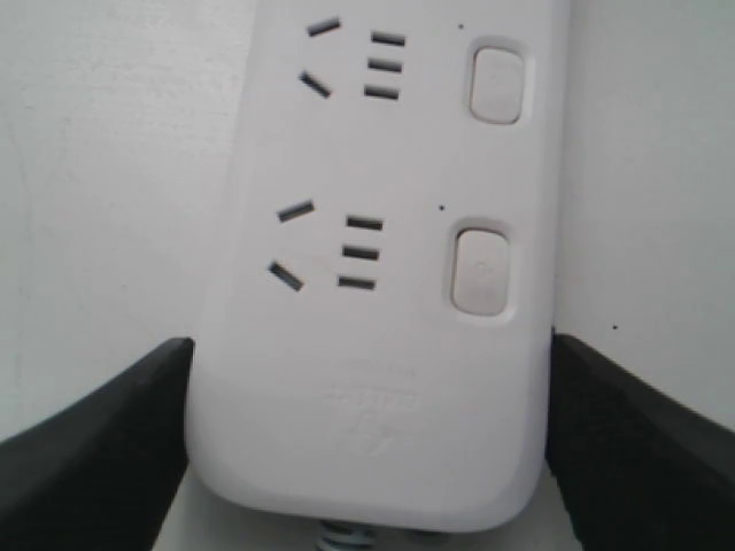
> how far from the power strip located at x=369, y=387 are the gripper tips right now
1.7 centimetres.
